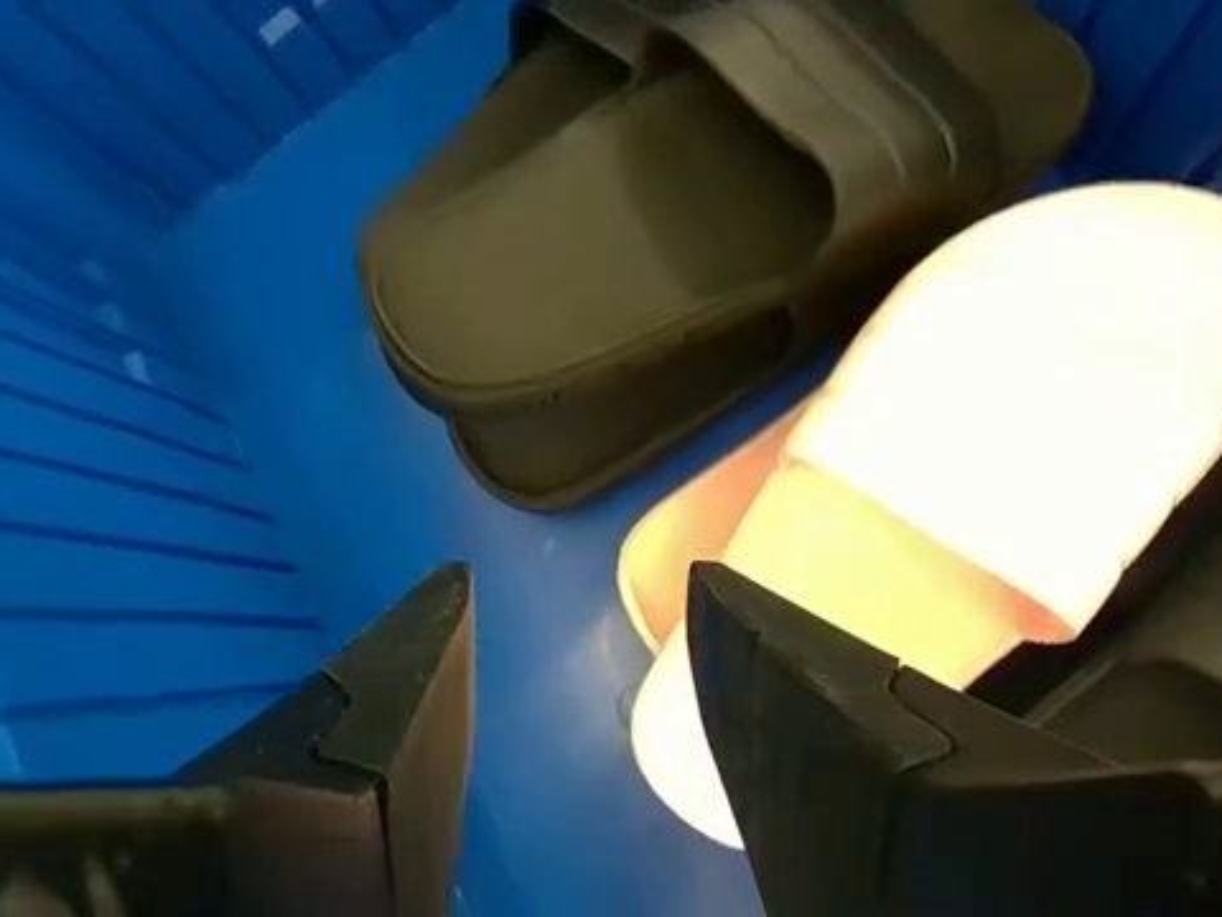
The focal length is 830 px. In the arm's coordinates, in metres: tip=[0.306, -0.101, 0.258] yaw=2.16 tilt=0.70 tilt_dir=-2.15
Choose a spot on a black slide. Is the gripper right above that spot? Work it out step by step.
Black slide: pixel (719, 156)
Where the gripper would land: (737, 658)
Gap right in the picture ≈ 0.013 m, after correcting for the viewing angle (in raw pixels, the point is left of the landing spot)
Gap up in the picture ≈ 0.167 m
Picture right, in the arm's axes = (cos(yaw), sin(yaw)) = (cos(2.16), sin(2.16)) = (-0.556, 0.831)
Picture up, in the arm's axes = (-sin(yaw), cos(yaw)) = (-0.831, -0.556)
Move = gap right · picture right + gap up · picture up = 0.013 · (-0.556, 0.831) + 0.167 · (-0.831, -0.556) = (-0.146, -0.082) m
New position = tip + move = (0.306, -0.101) + (-0.146, -0.082) = (0.160, -0.183) m
Distance to move = √((-0.146)² + (-0.082)²) = 0.167 m
Lined up (within 0.02 m)? 0.167 ≥ 0.02, so no
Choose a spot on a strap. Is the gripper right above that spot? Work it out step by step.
Strap: pixel (833, 67)
Where the gripper would land: (737, 658)
Gap right in the picture ≈ 0.051 m
Gap up in the picture ≈ 0.177 m
Picture right, in the arm's axes = (cos(yaw), sin(yaw)) = (cos(2.16), sin(2.16)) = (-0.556, 0.831)
Picture up, in the arm's axes = (-sin(yaw), cos(yaw)) = (-0.831, -0.556)
Move = gap right · picture right + gap up · picture up = 0.051 · (-0.556, 0.831) + 0.177 · (-0.831, -0.556) = (-0.175, -0.056) m
New position = tip + move = (0.306, -0.101) + (-0.175, -0.056) = (0.131, -0.157) m
Distance to move = √((-0.175)² + (-0.056)²) = 0.184 m
Lined up (within 0.02 m)? 0.184 ≥ 0.02, so no
